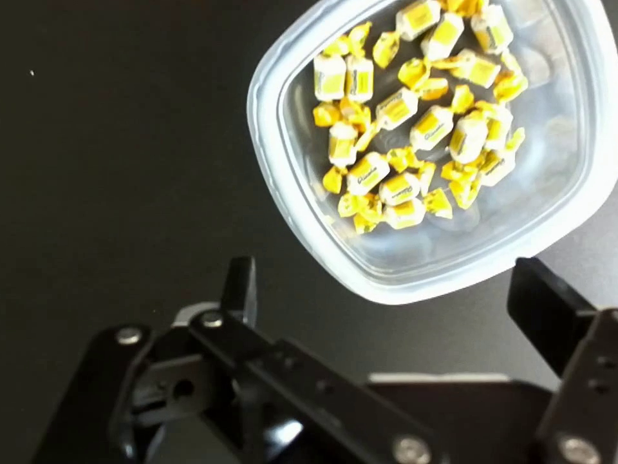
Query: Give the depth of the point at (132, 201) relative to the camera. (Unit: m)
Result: about 0.296 meters
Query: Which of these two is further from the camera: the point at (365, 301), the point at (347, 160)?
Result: the point at (365, 301)
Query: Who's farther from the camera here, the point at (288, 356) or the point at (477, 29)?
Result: the point at (477, 29)
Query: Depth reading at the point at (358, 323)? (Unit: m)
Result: about 0.352 meters
